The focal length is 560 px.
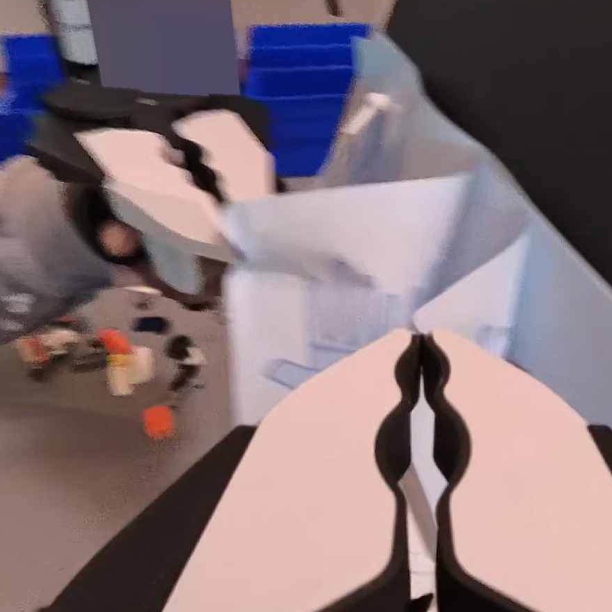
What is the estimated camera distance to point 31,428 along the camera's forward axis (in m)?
0.49

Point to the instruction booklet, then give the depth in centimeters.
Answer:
(355, 252), 20.5 centimeters

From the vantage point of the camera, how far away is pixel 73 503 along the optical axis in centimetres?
43.6

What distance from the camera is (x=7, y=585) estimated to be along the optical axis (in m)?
0.40

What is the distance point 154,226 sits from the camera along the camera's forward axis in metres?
0.22
